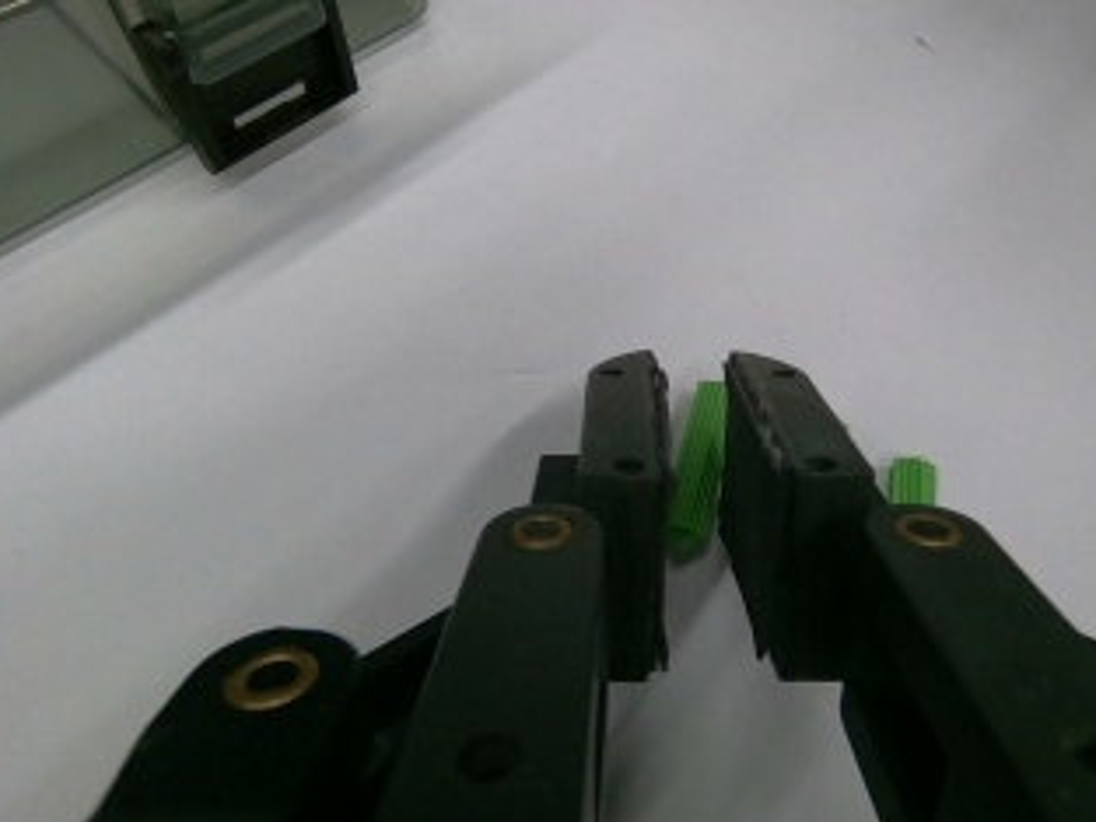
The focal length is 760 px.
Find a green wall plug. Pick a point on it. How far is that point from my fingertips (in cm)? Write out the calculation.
Where the fingertips would meet: at (674, 386), depth ≈ 10.8 cm
Green wall plug: at (695, 463), depth ≈ 10.3 cm
Ahead = object depth - fingertip depth = 10.3 - 10.8 = -0.5 cm
Right of the fingertips ≈ 0.3 cm
Down from the fingertips ≈ 1.1 cm
Distance = sqrt(ahead^2 + right^2 + down^2) = sqrt((-0.5)^2 + 0.3^2 + 1.1^2) = 1.2 cm
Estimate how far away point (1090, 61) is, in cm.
16.9
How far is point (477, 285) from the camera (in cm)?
12.1
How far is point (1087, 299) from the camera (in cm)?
14.2
